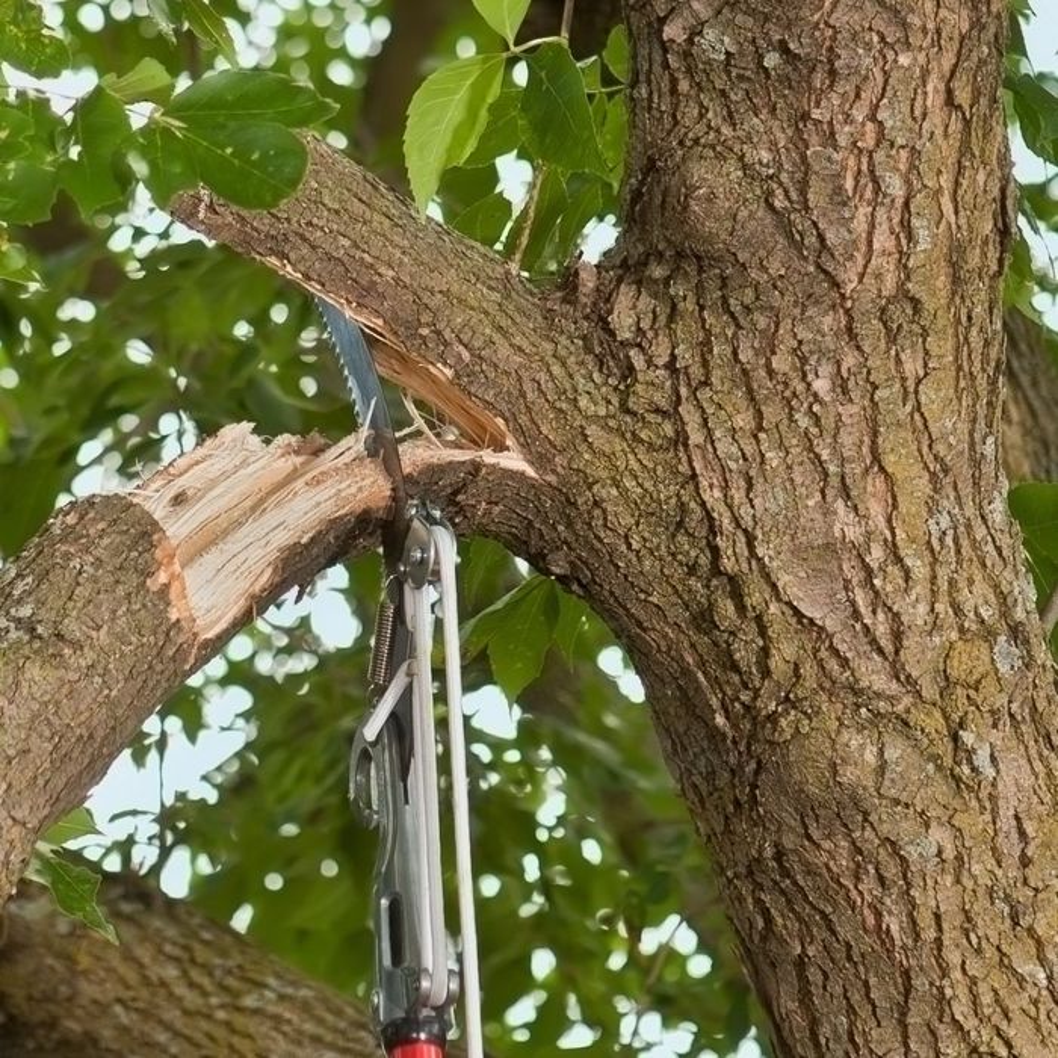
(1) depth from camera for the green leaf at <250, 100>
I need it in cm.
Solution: 124.1 centimeters
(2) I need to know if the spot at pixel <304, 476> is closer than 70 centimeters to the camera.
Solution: nope
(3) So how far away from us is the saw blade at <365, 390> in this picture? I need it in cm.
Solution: 144.6 centimeters
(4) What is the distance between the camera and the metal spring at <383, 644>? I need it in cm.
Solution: 141.7 centimeters
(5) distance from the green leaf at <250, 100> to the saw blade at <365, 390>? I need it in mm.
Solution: 245 millimeters
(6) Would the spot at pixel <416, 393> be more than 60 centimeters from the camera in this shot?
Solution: yep
